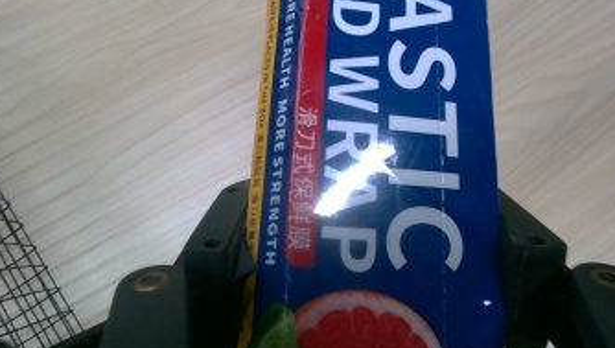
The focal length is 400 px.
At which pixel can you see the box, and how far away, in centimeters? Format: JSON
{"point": [389, 146], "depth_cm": 7.9}
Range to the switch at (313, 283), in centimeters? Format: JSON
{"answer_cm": null}
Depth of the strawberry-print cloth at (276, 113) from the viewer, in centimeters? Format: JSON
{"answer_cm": null}
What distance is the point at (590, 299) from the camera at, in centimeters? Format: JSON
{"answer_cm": 6.0}
